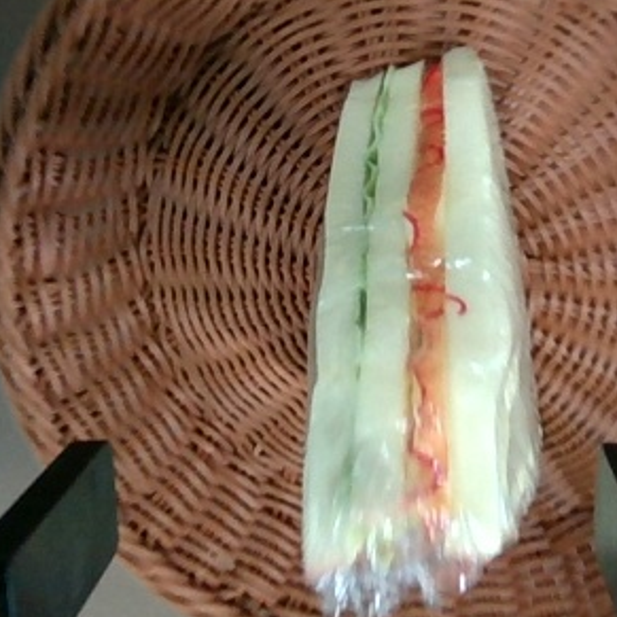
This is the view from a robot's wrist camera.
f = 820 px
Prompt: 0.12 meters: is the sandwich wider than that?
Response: No.

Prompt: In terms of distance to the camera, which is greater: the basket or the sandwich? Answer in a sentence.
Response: Of the basket and the sandwich, the more remote from the camera is the basket.

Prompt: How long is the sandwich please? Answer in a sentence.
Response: At its longest, the sandwich measures roughly 0.147 meters.

